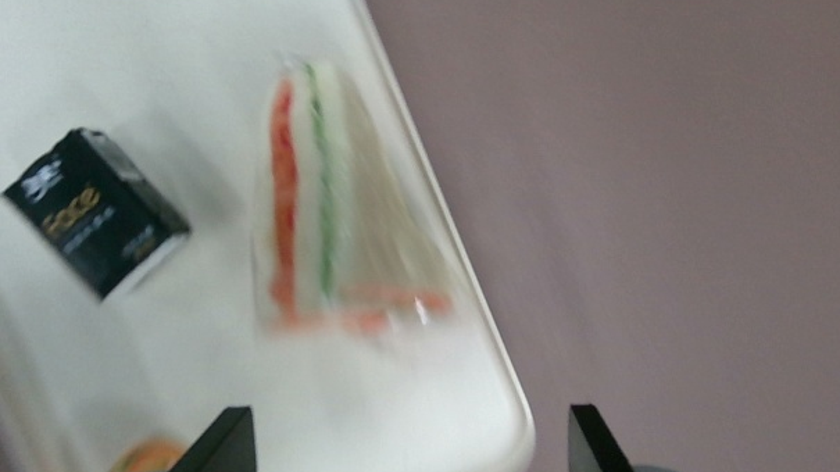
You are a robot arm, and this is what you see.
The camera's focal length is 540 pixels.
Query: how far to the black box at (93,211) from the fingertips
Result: 20.9 cm.
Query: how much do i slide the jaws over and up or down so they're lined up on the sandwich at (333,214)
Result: 4.3 cm to the left, 4.7 cm up.
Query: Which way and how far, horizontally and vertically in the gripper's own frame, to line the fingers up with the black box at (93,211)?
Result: 16.8 cm to the left, 4.6 cm up.
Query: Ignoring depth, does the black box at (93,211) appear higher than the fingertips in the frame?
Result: Yes.
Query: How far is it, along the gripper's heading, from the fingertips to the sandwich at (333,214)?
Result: 9.2 cm.
